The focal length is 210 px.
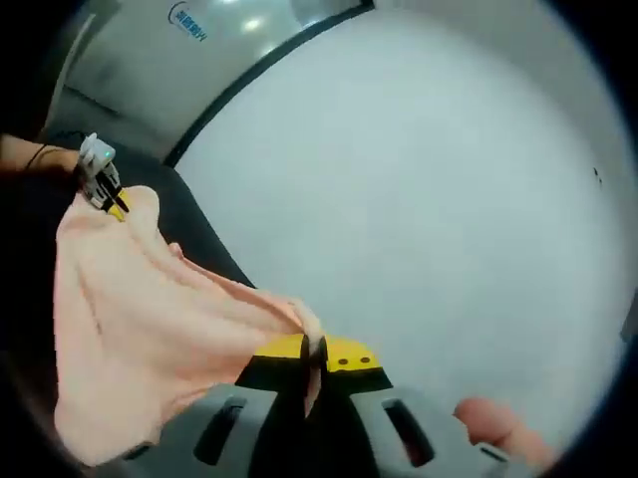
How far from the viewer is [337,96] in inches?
25.56

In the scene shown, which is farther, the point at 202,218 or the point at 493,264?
the point at 202,218

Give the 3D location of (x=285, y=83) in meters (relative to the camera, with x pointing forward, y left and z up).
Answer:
(0.722, 0.140, 0.674)

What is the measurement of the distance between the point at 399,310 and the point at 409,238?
197 millimetres

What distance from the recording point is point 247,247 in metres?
0.656

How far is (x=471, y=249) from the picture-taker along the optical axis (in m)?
0.480

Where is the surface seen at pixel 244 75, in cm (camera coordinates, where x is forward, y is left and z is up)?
(75.3, 35.9, 80.1)

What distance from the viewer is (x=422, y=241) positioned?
0.523m

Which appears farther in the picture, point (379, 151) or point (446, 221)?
point (379, 151)

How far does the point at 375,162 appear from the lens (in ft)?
1.915

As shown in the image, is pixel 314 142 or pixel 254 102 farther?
pixel 254 102

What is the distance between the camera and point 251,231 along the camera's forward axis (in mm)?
659

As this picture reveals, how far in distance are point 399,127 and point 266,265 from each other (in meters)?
0.611

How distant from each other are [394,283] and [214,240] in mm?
576

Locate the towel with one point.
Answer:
(140, 329)

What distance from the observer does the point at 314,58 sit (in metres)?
0.711

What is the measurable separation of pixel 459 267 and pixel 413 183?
10.72 inches

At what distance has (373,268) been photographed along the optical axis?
0.548m
